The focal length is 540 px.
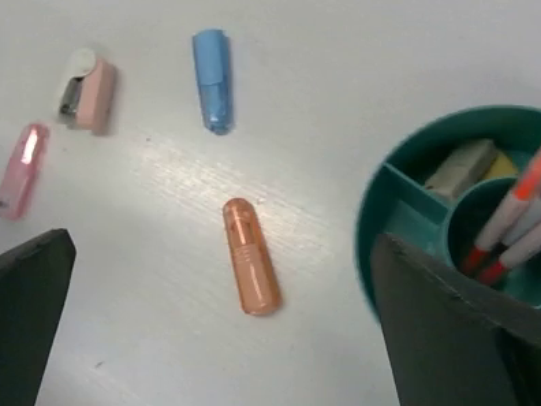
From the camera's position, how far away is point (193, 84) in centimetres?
43.0

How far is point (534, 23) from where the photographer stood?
0.38 meters

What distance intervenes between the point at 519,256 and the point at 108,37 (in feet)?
1.20

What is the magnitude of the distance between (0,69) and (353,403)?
41.4 cm

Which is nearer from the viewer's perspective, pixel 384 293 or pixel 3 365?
pixel 3 365

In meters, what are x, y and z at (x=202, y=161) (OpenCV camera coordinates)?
(-0.053, -0.032, 0.417)

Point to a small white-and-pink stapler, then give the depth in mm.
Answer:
(89, 92), 424 mm

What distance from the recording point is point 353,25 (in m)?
0.41

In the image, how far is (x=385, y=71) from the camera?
398 mm

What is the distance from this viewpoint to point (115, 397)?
0.40 m

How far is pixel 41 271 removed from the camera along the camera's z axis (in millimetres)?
126

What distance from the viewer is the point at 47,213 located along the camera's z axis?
441mm

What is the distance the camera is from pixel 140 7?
45.4cm

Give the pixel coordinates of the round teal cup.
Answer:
[406, 193]

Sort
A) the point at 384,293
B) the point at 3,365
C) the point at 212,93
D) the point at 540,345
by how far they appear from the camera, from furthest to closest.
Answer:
the point at 212,93, the point at 384,293, the point at 3,365, the point at 540,345

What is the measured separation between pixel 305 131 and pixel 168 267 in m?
0.15

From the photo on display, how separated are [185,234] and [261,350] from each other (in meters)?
0.10

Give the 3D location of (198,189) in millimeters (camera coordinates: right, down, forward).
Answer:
(-56, -11, 414)

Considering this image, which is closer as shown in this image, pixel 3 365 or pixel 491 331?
pixel 491 331

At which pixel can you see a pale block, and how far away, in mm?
(463,164), 317 mm
